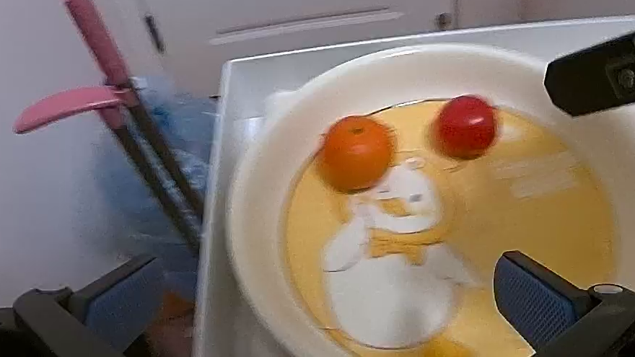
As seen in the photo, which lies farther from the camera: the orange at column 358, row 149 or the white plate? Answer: The white plate
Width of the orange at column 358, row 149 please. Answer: Roughly 1.3 inches
